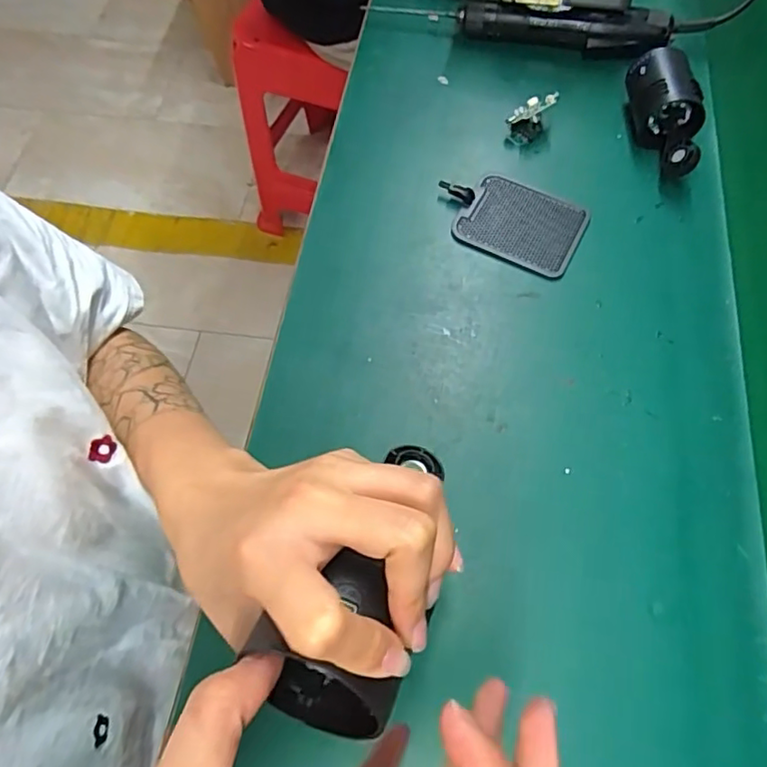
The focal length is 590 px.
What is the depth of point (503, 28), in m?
0.551
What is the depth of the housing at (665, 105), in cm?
50.6
